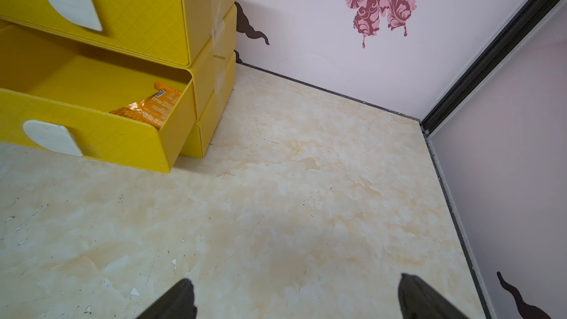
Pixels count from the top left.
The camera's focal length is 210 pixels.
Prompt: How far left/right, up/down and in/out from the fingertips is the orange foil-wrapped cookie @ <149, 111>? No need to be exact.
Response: Left 18cm, up 3cm, forward 19cm

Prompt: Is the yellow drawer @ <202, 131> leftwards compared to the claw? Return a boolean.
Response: True

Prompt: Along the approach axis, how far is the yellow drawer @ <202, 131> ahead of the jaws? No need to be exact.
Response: 24cm

